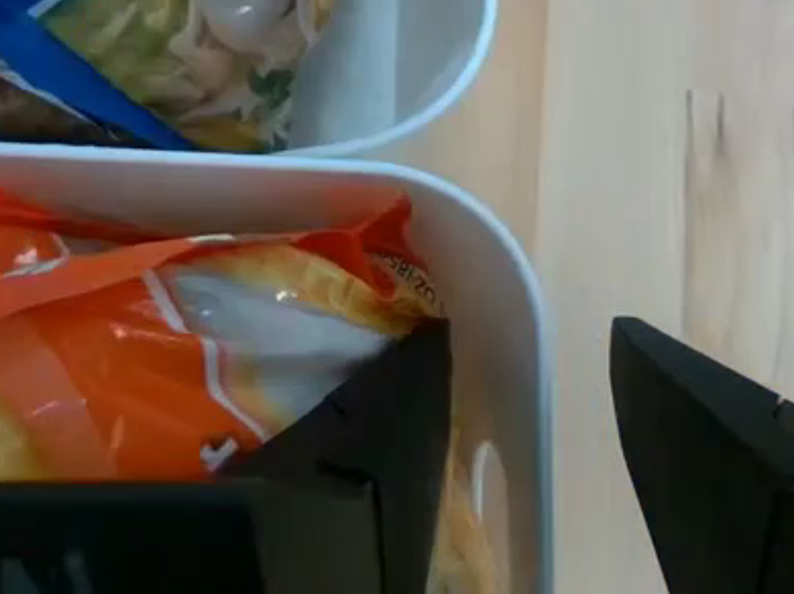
**hmm, the orange Maruchan packet at (94, 361)... left of my hand or right?**
left

